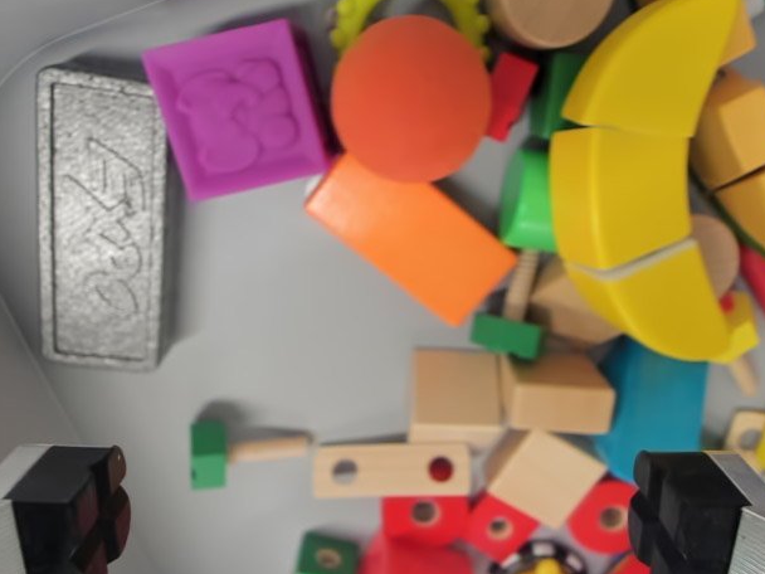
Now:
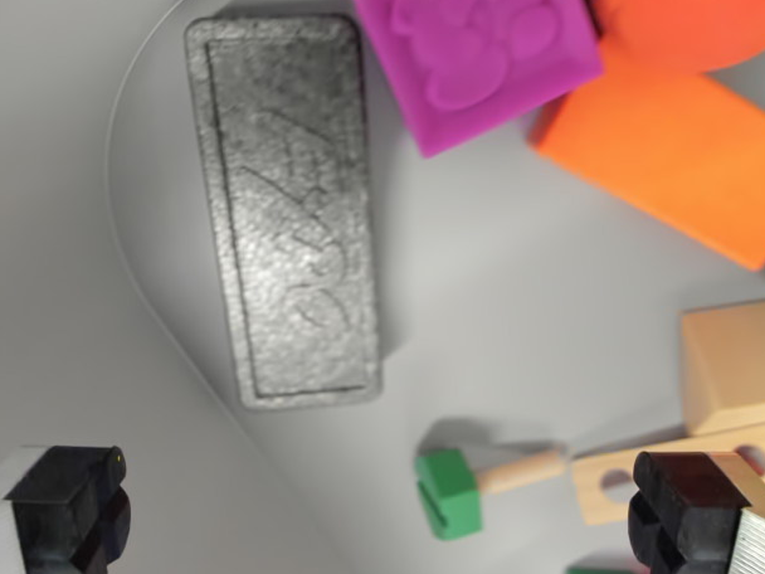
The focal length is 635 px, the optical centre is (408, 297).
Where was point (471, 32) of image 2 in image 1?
[234, 122]
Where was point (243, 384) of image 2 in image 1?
[45, 340]
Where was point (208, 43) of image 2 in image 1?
[53, 84]
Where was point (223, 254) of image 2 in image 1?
[42, 238]
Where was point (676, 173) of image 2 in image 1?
[400, 245]
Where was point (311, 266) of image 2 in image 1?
[112, 259]
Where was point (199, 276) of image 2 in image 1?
[29, 249]
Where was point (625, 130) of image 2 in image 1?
[366, 208]
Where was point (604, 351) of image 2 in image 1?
[351, 367]
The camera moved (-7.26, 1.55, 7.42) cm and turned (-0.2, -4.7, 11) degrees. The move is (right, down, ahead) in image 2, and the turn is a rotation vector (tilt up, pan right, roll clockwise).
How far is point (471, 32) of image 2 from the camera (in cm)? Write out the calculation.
Match in image 1: (234, 122)
Lens distortion: small
Corrected for the turn = (234, 122) rotated by (0.2, 4.7, -11) degrees = (259, 154)
Parallax in x = 259 − 471 = -212 px
Pixels from centre = 259 − 408 = -149 px
Depth = (focal length × move right − pixels from centre × move ahead) / parallax = (635 × (-7.26) − (-149) × 7.42) / (-212) = (-4610.1 − (-1105.58)) / (-212) = -3504.52 / (-212) = 16.5 cm
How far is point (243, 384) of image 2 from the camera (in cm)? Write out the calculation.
Match in image 1: (45, 340)
Lens distortion: small
Corrected for the turn = (45, 340) rotated by (0.2, 4.7, -11) degrees = (125, 397)
Parallax in x = 125 − 243 = -118 px
Pixels from centre = 125 − 408 = -283 px
Depth = (focal length × move right − pixels from centre × move ahead) / parallax = (635 × (-7.26) − (-283) × 7.42) / (-118) = (-4610.1 − (-2099.86)) / (-118) = -2510.24 / (-118) = 21.3 cm
